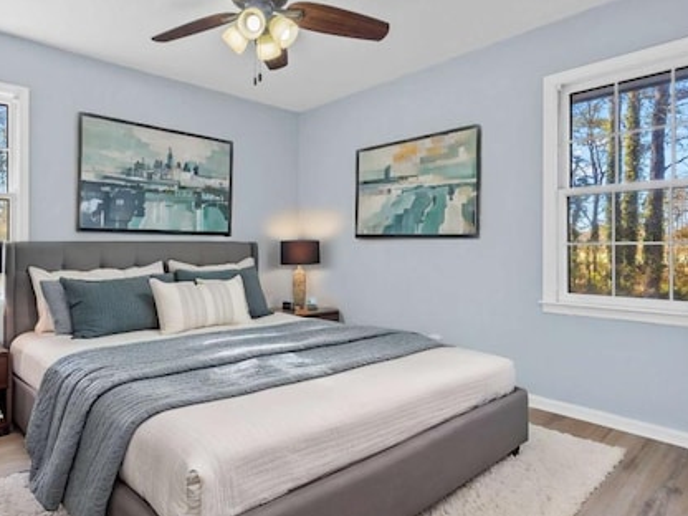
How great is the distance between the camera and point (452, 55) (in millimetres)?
3895

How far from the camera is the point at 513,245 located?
3716 mm

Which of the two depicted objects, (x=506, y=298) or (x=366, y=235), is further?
(x=366, y=235)

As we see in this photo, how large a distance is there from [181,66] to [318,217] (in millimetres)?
2061

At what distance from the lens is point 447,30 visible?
3.43m

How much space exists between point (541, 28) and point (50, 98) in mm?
3613

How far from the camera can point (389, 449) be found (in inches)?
77.4

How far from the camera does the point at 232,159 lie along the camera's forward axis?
4491mm

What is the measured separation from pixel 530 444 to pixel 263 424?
1990mm

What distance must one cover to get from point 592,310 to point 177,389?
9.08ft

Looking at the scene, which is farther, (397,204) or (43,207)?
(397,204)

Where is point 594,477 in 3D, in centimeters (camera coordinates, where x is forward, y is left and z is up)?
(262, -123, -110)

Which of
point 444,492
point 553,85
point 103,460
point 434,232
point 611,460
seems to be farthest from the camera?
point 434,232

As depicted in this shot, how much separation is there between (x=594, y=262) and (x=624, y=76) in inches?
47.5

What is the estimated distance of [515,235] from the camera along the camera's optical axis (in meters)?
3.71

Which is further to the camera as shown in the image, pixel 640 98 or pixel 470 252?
pixel 470 252

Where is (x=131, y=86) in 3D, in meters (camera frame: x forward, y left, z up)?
(3.70, 1.81, 1.45)

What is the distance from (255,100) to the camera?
470 centimetres

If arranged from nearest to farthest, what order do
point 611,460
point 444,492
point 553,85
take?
point 444,492, point 611,460, point 553,85

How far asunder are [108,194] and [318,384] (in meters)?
2.60

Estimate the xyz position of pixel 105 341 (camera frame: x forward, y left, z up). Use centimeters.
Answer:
(264, 144, -50)

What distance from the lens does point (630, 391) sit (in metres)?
3.28

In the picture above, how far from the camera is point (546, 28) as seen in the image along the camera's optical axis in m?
3.50
